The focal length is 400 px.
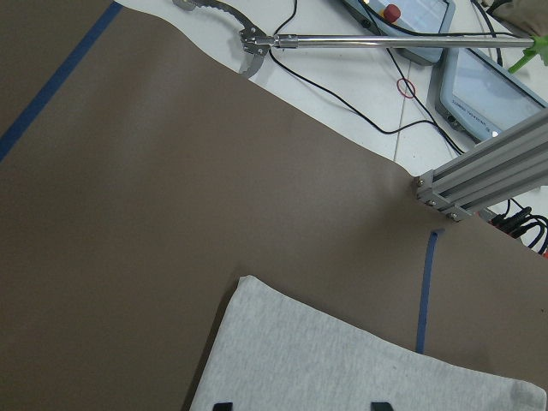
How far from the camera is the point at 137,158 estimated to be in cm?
33.3

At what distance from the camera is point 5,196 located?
0.28 m

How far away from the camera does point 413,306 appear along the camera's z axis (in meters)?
0.40

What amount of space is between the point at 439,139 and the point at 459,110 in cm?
6.5

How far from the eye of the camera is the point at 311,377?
1.083ft

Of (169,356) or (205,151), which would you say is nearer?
(169,356)

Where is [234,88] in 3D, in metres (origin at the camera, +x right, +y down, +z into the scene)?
(-0.041, -0.121, 0.404)

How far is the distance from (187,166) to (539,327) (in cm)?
45.6

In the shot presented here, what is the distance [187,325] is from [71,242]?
10.5cm

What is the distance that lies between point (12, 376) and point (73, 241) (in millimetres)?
93

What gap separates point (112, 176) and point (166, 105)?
0.09m

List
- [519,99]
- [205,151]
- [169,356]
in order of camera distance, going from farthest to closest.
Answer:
[519,99], [205,151], [169,356]

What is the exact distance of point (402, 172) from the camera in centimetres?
46.4

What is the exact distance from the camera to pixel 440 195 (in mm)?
445

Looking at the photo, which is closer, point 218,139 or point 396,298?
point 218,139

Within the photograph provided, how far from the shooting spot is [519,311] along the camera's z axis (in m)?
0.47

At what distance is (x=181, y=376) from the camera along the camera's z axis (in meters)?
0.29

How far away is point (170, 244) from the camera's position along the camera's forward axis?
32.0 centimetres

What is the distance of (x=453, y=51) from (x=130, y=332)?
765mm

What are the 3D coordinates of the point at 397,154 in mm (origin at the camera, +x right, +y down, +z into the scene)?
(198, -85, 638)

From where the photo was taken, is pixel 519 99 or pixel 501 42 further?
pixel 519 99

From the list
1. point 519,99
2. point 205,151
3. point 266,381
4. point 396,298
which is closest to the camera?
point 266,381

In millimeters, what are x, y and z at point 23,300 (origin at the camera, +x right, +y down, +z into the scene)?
(-166, 62, 263)
